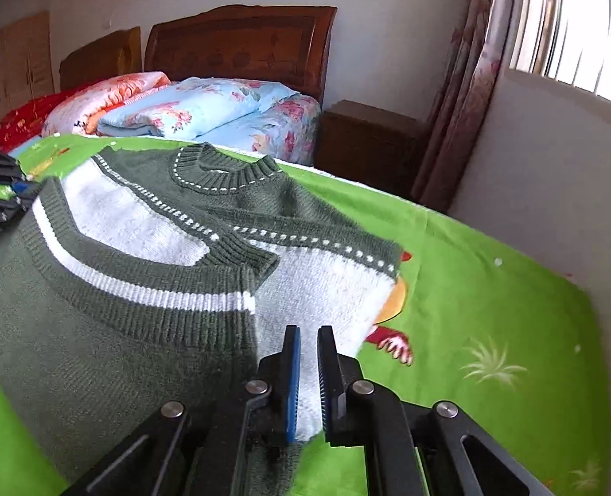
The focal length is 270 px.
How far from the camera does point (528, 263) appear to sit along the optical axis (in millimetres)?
256

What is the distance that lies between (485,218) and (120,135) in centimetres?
134.3

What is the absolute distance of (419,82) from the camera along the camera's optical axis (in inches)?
48.74

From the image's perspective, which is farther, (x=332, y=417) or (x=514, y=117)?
(x=514, y=117)

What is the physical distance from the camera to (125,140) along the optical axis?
1.277 feet

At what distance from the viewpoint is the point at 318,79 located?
1.369 meters

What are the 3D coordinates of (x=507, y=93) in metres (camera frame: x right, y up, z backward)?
(0.731, 0.579, -0.671)

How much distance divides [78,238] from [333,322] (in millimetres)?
223

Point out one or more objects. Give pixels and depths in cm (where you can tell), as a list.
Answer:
- curtain (468,85): 81.6 cm
- window (582,36)
- wooden nightstand (365,142): 129.6 cm
- wooden headboard (242,45): 134.0 cm
- sweater (130,307): 14.3 cm

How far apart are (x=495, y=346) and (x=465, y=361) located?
0.038 metres

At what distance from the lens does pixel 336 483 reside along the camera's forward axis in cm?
10.6

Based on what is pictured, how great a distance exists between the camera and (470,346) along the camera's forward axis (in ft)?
0.576

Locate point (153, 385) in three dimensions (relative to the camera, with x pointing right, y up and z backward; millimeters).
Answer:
(-84, -75, -120)

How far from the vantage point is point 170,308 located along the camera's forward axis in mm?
144

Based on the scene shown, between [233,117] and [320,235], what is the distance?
3.328 ft

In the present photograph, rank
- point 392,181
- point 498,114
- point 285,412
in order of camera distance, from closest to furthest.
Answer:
1. point 285,412
2. point 498,114
3. point 392,181

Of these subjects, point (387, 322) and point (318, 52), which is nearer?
point (387, 322)

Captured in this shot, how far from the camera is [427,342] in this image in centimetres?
17.8
